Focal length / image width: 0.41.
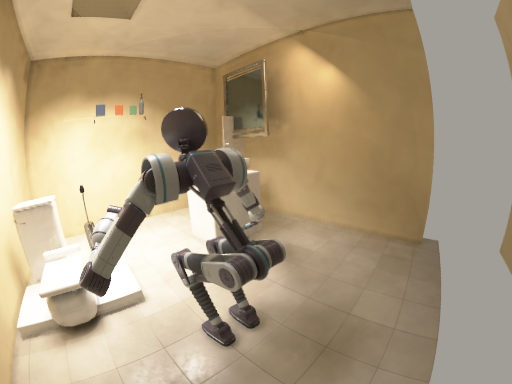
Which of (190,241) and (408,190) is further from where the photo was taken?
(190,241)

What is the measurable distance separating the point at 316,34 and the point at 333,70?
57.9 cm

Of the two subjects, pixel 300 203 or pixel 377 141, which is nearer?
pixel 377 141

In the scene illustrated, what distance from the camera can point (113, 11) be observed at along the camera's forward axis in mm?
1166

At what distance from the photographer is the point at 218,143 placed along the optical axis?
3.734 meters

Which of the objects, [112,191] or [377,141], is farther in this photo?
[112,191]

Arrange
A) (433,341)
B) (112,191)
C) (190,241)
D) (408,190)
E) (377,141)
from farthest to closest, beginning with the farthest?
(112,191) > (190,241) > (377,141) > (408,190) > (433,341)

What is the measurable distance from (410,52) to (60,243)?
11.968 ft

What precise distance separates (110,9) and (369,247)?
3535 millimetres

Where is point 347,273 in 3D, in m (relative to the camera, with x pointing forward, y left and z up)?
(1.451, -0.721, -0.642)

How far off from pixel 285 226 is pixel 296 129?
123.1 cm

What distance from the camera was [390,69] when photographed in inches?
61.81

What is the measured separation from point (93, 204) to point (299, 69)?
3.334 m

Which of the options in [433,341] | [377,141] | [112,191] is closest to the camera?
[433,341]

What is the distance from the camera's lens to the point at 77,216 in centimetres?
214.1

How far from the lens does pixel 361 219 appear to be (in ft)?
7.073

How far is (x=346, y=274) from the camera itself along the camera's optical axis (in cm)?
144.0

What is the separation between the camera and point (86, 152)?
84.85 inches

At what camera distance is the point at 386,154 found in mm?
1834

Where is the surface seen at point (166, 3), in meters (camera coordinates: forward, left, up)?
(1.341, 0.896, 1.886)

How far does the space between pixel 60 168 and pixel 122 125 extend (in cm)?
110.1

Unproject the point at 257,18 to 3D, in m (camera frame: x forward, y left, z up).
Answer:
(1.855, -0.018, 2.034)

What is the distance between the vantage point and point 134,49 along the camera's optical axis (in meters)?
2.127
